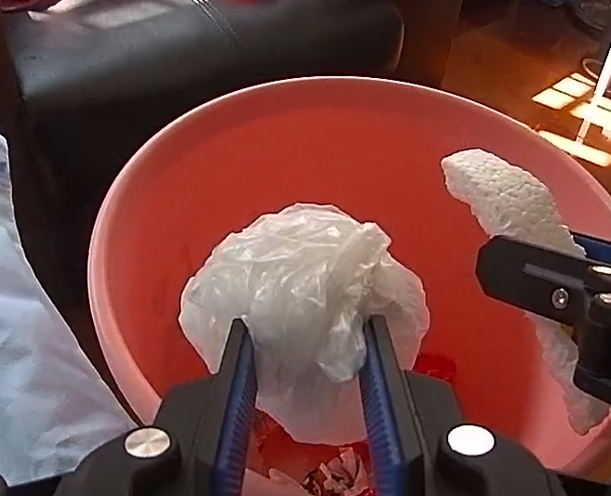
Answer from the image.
The camera sees the point at (x=151, y=395) at a depth of 156 mm.
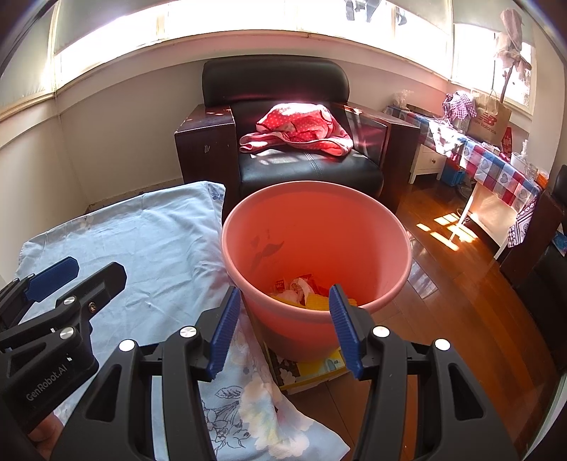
The camera sees the point at (x=293, y=96) at a depth of 975 mm.
